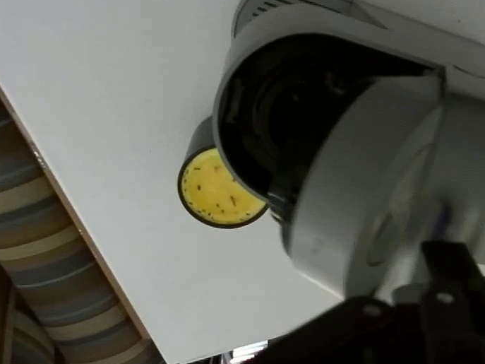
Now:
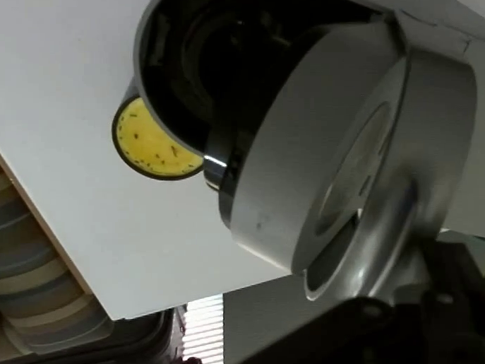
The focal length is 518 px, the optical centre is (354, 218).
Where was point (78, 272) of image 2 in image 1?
[137, 317]
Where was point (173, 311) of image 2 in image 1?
[220, 357]
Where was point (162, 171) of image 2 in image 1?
[222, 220]
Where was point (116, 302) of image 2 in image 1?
[172, 348]
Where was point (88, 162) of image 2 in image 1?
[151, 213]
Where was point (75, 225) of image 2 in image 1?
[137, 273]
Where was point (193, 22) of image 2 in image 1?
[263, 84]
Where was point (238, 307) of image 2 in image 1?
hidden
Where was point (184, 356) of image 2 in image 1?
out of view
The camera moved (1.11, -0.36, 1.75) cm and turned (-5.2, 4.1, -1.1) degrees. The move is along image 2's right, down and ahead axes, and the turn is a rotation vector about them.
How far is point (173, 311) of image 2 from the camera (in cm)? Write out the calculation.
Match in image 1: (220, 357)
Lens distortion: small
With the camera's turn undone = (220, 357) rotated by (5.2, -4.1, 1.1) degrees = (181, 307)
Disparity in x = 181 - 173 = 8 px, too small to triangulate
Estimated depth: about 112.9 cm
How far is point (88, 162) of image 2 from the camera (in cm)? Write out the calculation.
Match in image 1: (151, 213)
Lens distortion: small
With the camera's turn undone = (151, 213) rotated by (5.2, -4.1, 1.1) degrees = (106, 160)
Disparity in x = 106 - 88 = 18 px
Pixels from centre = 106 - 354 = -248 px
Depth = (focal length * move right - pixels from centre * move ahead) / disparity = (518 * 1.11 - (-248) * 1.75) / 18 = (574.98 - (-434)) / 18 = 1008.98 / 18 = 56.1 cm
